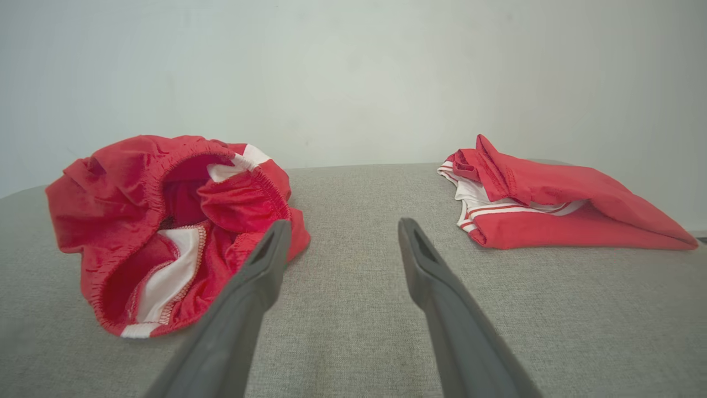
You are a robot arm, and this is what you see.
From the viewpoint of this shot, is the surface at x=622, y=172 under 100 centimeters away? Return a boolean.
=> True
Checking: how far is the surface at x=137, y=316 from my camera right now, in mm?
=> The depth is 186 millimeters.
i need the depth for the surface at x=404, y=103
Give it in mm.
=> Close to 546 millimeters.
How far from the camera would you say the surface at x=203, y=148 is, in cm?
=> Around 20.3 centimeters.
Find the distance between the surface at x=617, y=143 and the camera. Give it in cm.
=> The camera is 56.2 centimeters from the surface at x=617, y=143.
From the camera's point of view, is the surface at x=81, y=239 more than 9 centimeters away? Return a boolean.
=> True
